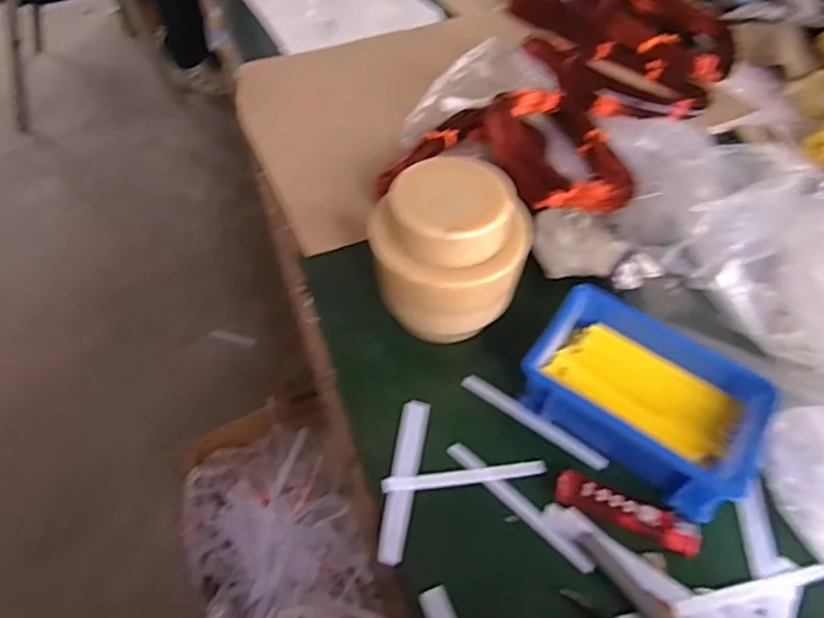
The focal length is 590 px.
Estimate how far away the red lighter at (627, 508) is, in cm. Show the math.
Edge pixels: (555, 482), (701, 546)
Actual span ≈ 10.3 cm
Span in the image = √((701 − 555)² + (546 − 482)²) = 159 px
Depth = focal length × actual span / span in the image = 590 × 10.3 / 159 = 38.2 cm
